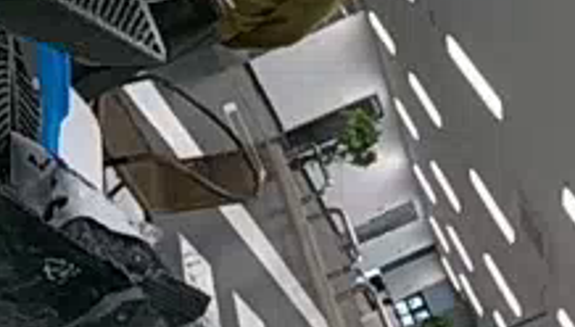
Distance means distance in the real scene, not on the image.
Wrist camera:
| spatial distance pixel [151, 196] to pixel [549, 185] | 4.26 m |
| viewer distance to pixel [75, 1] | 0.18 m |
| farther from camera (pixel [386, 180] vs pixel [549, 185]) | pixel [386, 180] |
| straight-line distance pixel [386, 180] to pixel [75, 1] | 8.82 m |
| nearest to cam (pixel [349, 267]|pixel [151, 196]) | pixel [151, 196] |
| viewer distance to pixel [307, 175] | 8.34 m |
| real distance pixel [349, 267] to pixel [307, 175] | 1.50 m |
